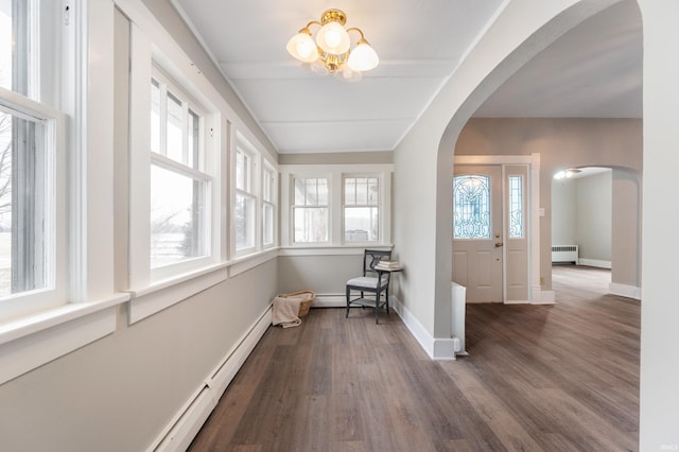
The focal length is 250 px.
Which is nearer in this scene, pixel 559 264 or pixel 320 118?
pixel 320 118

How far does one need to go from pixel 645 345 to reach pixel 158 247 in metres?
2.04

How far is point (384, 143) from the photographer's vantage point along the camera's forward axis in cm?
362

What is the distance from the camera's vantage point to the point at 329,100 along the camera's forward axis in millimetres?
2373

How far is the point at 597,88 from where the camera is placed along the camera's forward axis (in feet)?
9.50

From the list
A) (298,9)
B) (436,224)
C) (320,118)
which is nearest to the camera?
(298,9)

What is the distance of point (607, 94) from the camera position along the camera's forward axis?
3.05 metres

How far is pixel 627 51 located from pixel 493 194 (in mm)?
1954

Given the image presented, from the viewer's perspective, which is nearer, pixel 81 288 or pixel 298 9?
pixel 81 288

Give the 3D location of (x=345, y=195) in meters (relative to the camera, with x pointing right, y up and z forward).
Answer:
(0.09, 0.48, 3.98)

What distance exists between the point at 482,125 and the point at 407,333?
3.23 meters

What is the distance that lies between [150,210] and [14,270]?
487 mm

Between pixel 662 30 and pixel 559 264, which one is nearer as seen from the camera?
pixel 662 30

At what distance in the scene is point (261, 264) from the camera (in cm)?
292

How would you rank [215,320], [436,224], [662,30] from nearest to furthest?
1. [662,30]
2. [215,320]
3. [436,224]

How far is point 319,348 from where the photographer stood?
2.48 meters

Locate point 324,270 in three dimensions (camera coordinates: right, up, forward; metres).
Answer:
(-0.24, -0.68, 3.87)

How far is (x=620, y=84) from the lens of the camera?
280 cm

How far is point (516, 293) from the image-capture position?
3.82m

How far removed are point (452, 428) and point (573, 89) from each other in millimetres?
3759

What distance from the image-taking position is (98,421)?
0.90 meters

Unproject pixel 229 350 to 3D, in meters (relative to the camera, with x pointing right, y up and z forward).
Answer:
(-0.88, -1.00, 2.00)

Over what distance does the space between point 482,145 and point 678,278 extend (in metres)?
3.58
